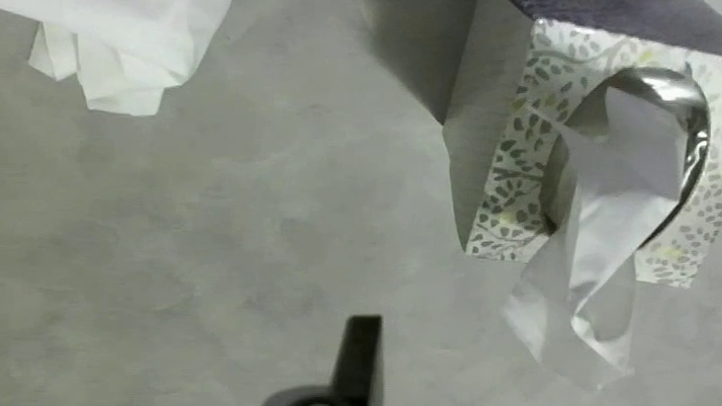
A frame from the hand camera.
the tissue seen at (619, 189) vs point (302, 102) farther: point (302, 102)
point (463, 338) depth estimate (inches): 21
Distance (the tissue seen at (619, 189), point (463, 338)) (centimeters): 31
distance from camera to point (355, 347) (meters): 0.14
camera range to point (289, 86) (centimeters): 43
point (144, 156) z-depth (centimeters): 46
